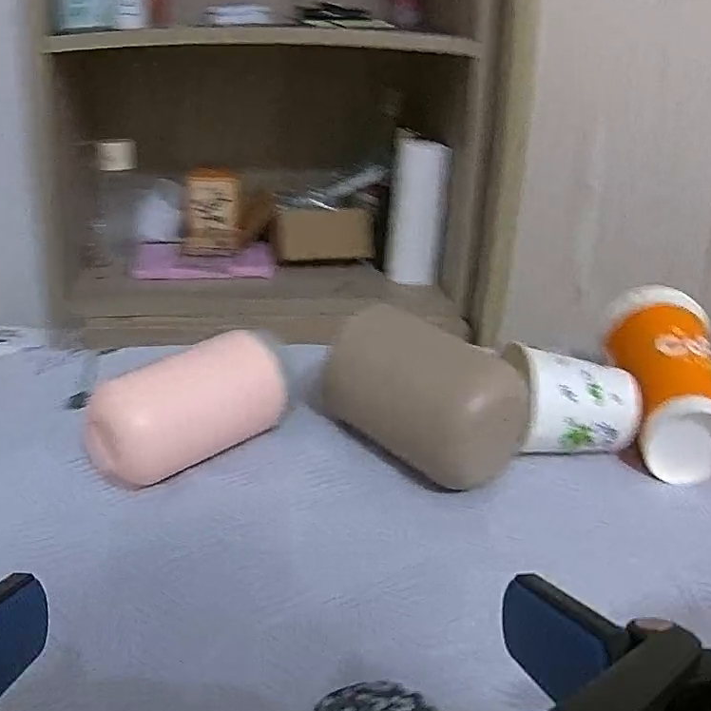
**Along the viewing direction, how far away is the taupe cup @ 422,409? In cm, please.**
36.8 centimeters

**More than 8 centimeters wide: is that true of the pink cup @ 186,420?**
no

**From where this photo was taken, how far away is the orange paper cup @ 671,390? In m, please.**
0.386 meters

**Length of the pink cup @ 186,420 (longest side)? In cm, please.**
11.8 centimeters

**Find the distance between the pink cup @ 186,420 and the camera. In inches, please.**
14.6 inches

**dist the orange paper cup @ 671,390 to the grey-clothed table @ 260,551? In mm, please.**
268 millimeters

